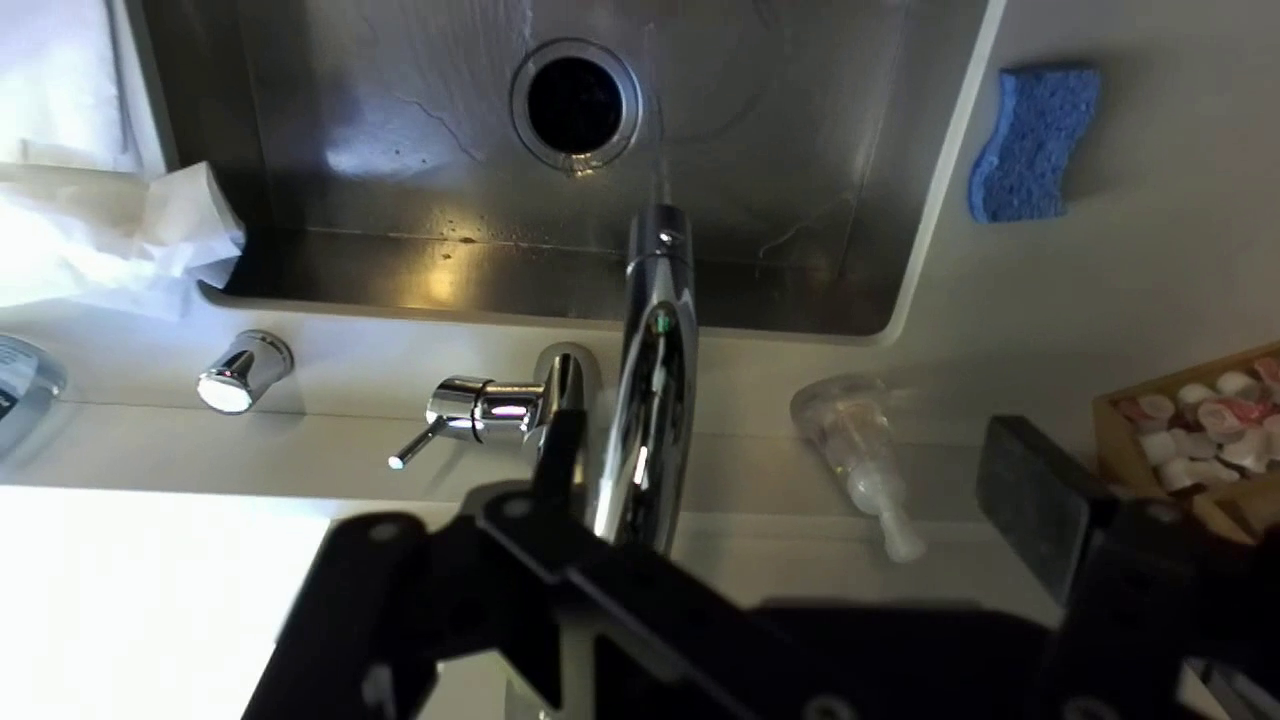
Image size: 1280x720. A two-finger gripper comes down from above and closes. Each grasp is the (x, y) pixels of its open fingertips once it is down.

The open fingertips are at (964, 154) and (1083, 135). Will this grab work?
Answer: Yes

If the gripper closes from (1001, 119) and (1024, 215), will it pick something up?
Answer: No

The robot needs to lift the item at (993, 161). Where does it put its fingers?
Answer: [[963, 148], [1074, 157]]

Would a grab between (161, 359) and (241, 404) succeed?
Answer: No

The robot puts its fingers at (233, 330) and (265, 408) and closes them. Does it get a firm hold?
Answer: Yes

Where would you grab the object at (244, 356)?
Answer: [[203, 348], [283, 392]]

